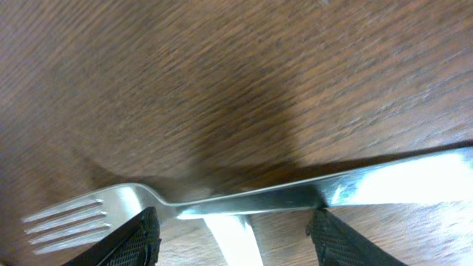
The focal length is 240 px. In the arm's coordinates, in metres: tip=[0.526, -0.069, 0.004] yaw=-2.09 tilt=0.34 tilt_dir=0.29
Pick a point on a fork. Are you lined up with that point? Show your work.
Fork: at (406, 180)
Going straight down, the gripper lands at: (239, 207)
Error right in the picture ≈ 0.062 m
Error up in the picture ≈ 0.019 m
Picture right, in the arm's axes = (cos(yaw), sin(yaw)) = (cos(-2.09), sin(-2.09)) = (-0.496, -0.868)
Picture up, in the arm's axes = (-sin(yaw), cos(yaw)) = (0.868, -0.496)
Move = error right × picture right + error up × picture up = 0.062 × (-0.496, -0.868) + 0.019 × (0.868, -0.496) = (-0.014, -0.063) m
Target = tip + move = (0.526, -0.069) + (-0.014, -0.063) = (0.512, -0.132) m
Distance to move = √((-0.014)² + (-0.063)²) = 0.065 m
Lined up (within 0.02 m)? 0.065 ≥ 0.02, so no
